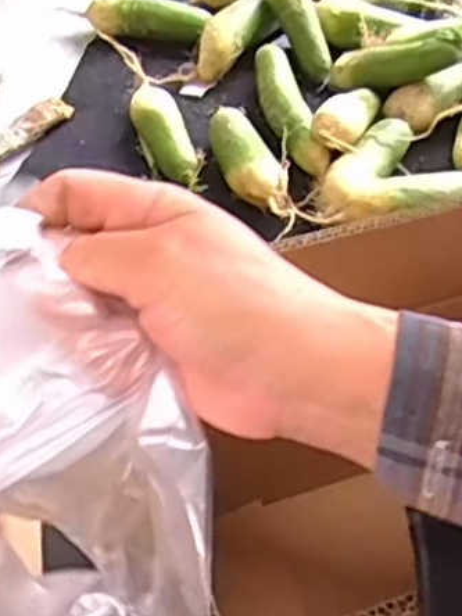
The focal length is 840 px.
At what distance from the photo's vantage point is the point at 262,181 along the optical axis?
0.95 meters

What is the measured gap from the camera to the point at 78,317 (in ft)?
0.96

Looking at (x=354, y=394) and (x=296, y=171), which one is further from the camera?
(x=296, y=171)

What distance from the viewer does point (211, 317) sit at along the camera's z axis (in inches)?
10.49

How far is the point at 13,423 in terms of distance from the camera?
0.41 metres

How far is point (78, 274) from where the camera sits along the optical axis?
0.954 feet

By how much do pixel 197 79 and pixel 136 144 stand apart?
13.6 cm

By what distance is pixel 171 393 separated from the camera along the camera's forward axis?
303 millimetres

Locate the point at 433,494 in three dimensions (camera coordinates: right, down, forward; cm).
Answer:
(6.5, 6.0, 27.6)

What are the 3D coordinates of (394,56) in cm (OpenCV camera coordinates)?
(20.8, -31.9, 104.8)

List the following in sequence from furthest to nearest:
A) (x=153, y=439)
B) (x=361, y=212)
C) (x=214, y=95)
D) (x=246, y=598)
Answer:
(x=214, y=95), (x=361, y=212), (x=246, y=598), (x=153, y=439)

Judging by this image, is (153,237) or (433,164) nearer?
(153,237)

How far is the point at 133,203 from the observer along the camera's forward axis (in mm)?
294

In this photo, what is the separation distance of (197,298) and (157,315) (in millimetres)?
16

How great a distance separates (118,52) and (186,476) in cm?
90.9

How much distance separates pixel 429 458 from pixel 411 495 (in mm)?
15

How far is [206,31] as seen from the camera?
111.2cm

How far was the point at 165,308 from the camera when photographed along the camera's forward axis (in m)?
0.27

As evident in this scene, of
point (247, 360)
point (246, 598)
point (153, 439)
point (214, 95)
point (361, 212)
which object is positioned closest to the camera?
point (247, 360)

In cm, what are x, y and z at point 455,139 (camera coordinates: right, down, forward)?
(27.1, -20.3, 100.3)

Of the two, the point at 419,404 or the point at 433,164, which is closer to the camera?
the point at 419,404

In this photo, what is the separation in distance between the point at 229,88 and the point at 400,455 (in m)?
0.92

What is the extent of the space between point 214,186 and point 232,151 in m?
0.05
